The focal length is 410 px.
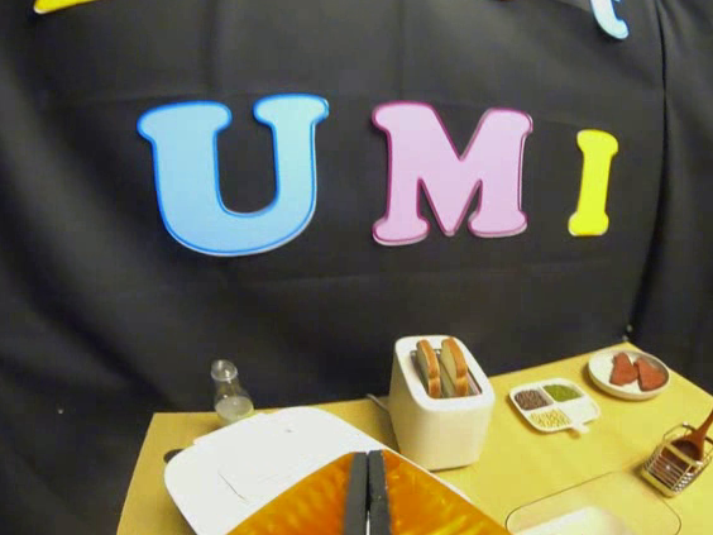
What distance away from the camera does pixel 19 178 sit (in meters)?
0.532

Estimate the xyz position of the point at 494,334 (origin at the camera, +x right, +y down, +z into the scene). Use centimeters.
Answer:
(31.9, 17.5, 88.4)

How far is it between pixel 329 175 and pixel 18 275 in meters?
0.645

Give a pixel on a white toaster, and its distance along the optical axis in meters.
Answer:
(441, 411), 0.521 meters

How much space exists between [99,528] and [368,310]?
3.187 feet

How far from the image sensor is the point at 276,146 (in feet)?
2.198

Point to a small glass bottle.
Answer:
(230, 390)

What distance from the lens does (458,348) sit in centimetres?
59.1

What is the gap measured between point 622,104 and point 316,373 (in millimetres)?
1072

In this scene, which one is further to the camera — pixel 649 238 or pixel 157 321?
pixel 649 238

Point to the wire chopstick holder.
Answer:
[679,462]

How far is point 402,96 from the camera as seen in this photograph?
69.8 centimetres

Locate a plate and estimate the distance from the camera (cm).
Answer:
(630, 372), 75.8 cm

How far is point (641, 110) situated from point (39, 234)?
1.458 metres

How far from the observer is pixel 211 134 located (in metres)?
0.633

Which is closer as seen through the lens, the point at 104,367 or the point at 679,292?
the point at 104,367

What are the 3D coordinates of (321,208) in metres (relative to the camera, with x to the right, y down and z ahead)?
(-0.063, -0.121, 0.718)

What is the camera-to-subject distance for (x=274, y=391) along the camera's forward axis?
794 mm

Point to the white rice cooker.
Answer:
[253,463]

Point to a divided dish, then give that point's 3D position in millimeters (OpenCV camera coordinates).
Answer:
[551, 404], at (388, 307, 695)

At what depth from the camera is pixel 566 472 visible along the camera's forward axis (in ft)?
1.694

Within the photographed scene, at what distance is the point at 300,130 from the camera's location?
673mm
